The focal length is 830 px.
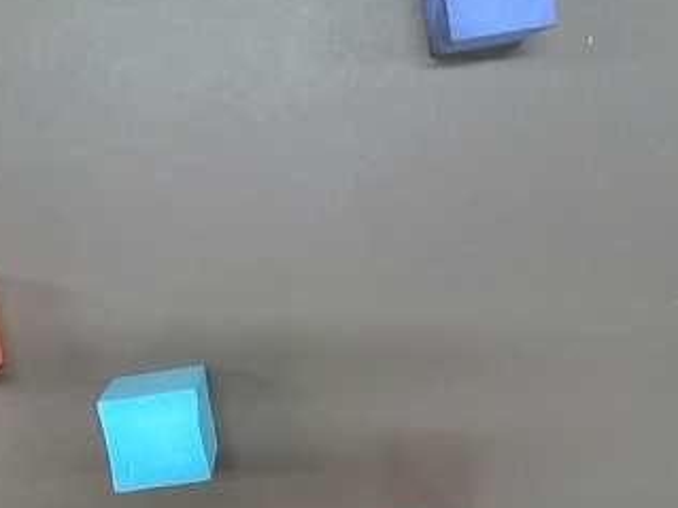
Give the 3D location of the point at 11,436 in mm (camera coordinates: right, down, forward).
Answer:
(-223, 124, 534)

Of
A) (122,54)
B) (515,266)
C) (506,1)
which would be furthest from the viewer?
(515,266)

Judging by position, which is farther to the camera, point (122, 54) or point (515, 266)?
point (515, 266)

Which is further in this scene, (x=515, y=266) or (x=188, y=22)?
(x=515, y=266)

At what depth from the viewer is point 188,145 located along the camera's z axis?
522 mm

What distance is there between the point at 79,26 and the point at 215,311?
196 millimetres

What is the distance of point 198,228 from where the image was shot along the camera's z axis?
1.736 feet

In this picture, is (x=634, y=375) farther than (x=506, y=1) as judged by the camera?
Yes

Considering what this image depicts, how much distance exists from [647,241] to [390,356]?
18.2 centimetres

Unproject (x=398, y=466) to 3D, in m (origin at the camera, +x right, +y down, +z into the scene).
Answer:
(0.040, 0.146, 0.560)

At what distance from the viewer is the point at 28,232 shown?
0.519 m

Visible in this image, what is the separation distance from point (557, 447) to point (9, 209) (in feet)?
1.307

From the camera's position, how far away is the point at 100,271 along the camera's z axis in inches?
20.73

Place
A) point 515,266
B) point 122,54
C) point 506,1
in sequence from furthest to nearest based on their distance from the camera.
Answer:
point 515,266 > point 122,54 > point 506,1

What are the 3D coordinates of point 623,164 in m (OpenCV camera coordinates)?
(0.179, -0.055, 0.548)

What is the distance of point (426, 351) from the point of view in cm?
55.2

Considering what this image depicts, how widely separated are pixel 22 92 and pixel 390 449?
0.334m

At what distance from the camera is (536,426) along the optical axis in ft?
1.852

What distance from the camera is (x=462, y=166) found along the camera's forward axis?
53.9 centimetres

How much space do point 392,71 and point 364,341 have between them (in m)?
0.172

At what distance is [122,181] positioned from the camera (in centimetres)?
52.1

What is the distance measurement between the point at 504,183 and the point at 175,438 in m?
0.262

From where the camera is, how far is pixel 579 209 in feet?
1.801
